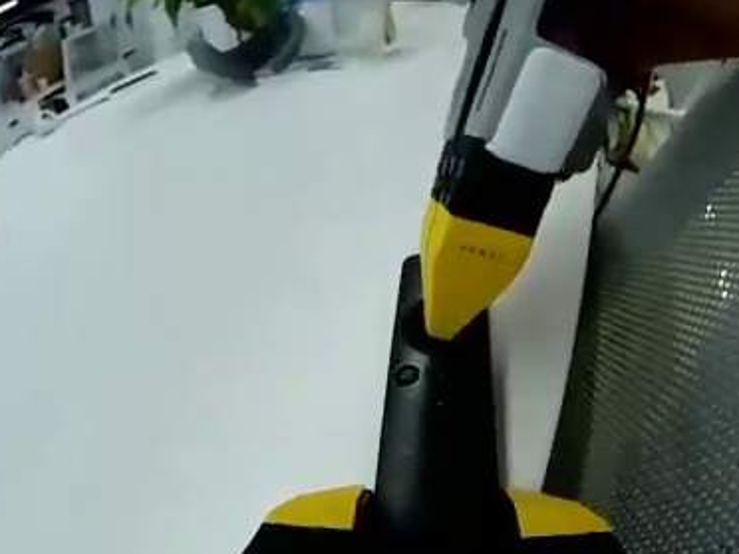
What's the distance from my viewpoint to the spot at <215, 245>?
0.248 m
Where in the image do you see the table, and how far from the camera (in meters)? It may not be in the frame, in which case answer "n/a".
<142, 344>, 0.194 m
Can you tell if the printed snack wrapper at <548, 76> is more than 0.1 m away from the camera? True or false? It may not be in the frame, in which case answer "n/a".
n/a
